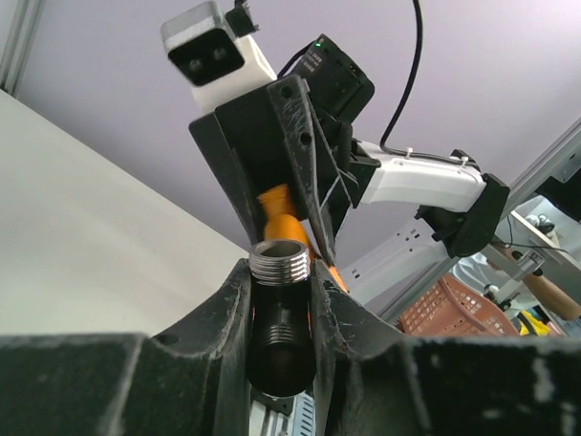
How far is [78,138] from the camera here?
2.778 ft

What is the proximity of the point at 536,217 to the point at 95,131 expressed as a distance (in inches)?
40.84

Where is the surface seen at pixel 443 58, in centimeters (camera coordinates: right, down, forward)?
(28.9, -30.0, 70.1)

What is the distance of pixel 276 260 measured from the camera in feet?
0.40

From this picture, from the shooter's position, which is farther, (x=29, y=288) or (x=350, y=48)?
(x=350, y=48)

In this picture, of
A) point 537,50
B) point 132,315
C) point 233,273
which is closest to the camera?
point 233,273

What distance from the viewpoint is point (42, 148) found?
2.313ft

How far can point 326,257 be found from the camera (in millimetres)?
213

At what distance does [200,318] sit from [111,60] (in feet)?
2.80

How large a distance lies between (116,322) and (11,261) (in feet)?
0.52

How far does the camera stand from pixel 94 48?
772 millimetres

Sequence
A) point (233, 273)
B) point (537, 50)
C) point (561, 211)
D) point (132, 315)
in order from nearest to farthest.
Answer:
point (233, 273)
point (132, 315)
point (537, 50)
point (561, 211)

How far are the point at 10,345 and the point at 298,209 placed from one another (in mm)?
204

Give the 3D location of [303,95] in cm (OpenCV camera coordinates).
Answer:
(0.8, -7.8, 23.7)

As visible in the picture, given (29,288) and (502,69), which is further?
(502,69)

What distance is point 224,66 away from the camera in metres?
0.24

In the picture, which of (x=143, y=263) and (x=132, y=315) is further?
(x=143, y=263)

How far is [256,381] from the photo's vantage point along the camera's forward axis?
10.3cm

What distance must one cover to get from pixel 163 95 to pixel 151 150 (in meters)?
0.13

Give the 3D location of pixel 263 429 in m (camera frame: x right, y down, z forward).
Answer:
(-0.038, 0.294, 0.510)

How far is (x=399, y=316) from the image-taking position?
0.97 metres

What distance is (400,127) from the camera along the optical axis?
0.76 meters

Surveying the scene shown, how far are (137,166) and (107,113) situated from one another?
0.13 metres
